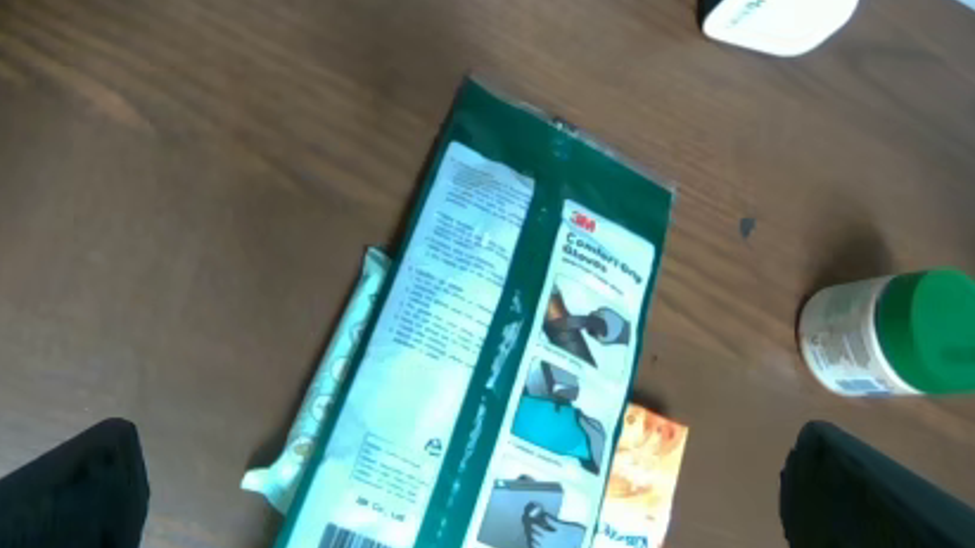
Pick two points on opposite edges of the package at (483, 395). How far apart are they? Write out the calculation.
True span ≈ 12.9 cm
Endpoints: (364, 348), (613, 448)
Apparent span = √((613 - 364)² + (448 - 348)²) = 268 px
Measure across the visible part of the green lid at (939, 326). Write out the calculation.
True span ≈ 6.4 cm
Endpoints: (939, 271), (939, 392)
Apparent span = 392 - 271 = 121 px
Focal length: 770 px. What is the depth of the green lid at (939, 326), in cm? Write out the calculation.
Distance = focal length · true span / apparent span = 770 · 6.4 / 121 = 40.7 cm
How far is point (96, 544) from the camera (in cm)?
8.6
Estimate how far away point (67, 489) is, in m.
0.079
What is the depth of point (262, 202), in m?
0.380
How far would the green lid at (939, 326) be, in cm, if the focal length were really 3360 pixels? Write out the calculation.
Distance = focal length · true span / apparent span = 3360 · 6.4 / 121 = 177.7 cm
